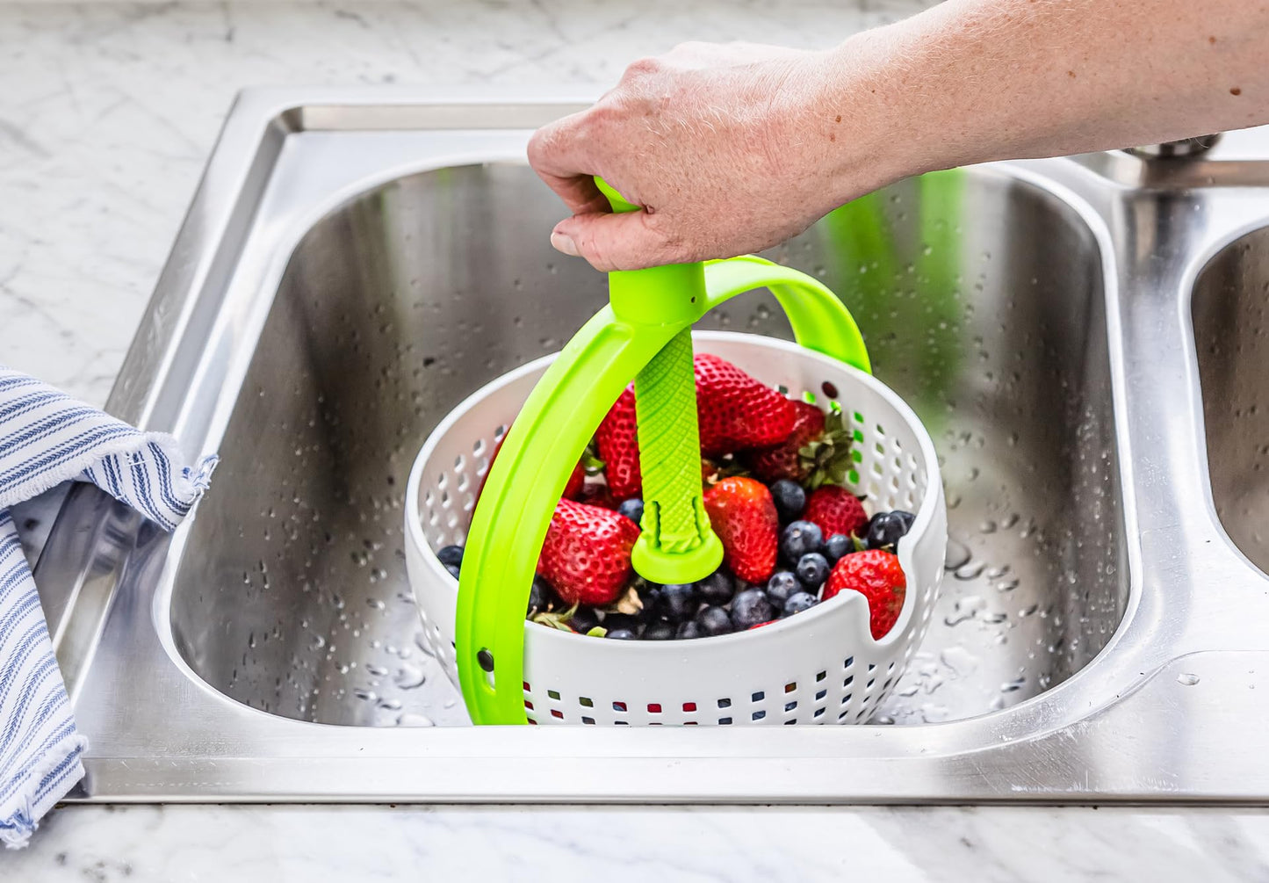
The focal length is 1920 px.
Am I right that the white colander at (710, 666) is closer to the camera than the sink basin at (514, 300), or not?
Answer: Yes.
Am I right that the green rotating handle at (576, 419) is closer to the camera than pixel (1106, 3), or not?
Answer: No.
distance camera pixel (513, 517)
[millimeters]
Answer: 703 millimeters.
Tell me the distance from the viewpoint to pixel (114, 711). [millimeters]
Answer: 670 millimeters.
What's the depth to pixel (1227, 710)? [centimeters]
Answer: 65.0 centimeters.
